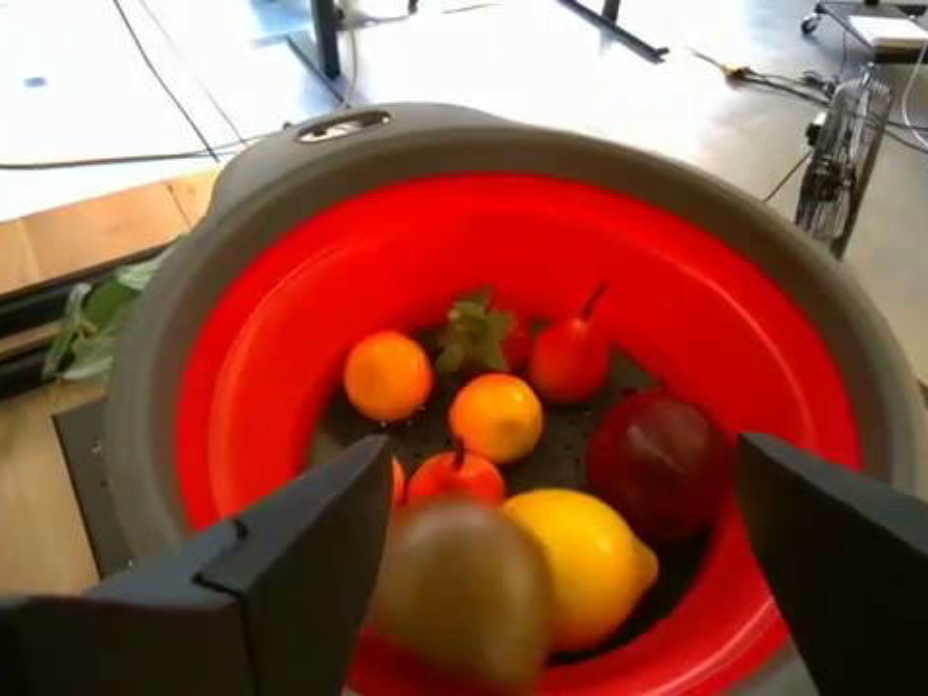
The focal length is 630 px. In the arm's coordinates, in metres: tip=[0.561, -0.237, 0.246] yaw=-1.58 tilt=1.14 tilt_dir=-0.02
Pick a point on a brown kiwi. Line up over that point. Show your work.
Brown kiwi: pixel (459, 582)
Where the gripper would land: (551, 591)
Offset right in the image ≈ -0.022 m
Offset up in the image ≈ -0.002 m
Image right, in the arm's axes = (cos(yaw), sin(yaw)) = (cos(-1.58), sin(-1.58)) = (-0.009, -1.000)
Image up, in the arm's axes = (-sin(yaw), cos(yaw)) = (1.000, -0.009)
Move = offset right × image right + offset up × image up = -0.022 × (-0.009, -1.000) + (-0.002) × (1.000, -0.009) = (-0.002, 0.022) m
New position = tip + move = (0.561, -0.237) + (-0.002, 0.022) = (0.559, -0.215) m
Distance to move = √((-0.002)² + 0.022²) = 0.022 m
Already lined up (within 0.02 m)? 0.022 ≥ 0.02, so no
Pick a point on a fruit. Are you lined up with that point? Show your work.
Fruit: pixel (499, 416)
Where the gripper would land: (551, 591)
Offset right in the image ≈ -0.014 m
Offset up in the image ≈ 0.066 m
Image right, in the arm's axes = (cos(yaw), sin(yaw)) = (cos(-1.58), sin(-1.58)) = (-0.009, -1.000)
Image up, in the arm's axes = (-sin(yaw), cos(yaw)) = (1.000, -0.009)
Move = offset right × image right + offset up × image up = -0.014 × (-0.009, -1.000) + 0.066 × (1.000, -0.009) = (0.066, 0.013) m
New position = tip + move = (0.561, -0.237) + (0.066, 0.013) = (0.627, -0.224) m
Distance to move = √(0.066² + 0.013²) = 0.067 m
Lined up (within 0.02 m)? 0.067 ≥ 0.02, so no
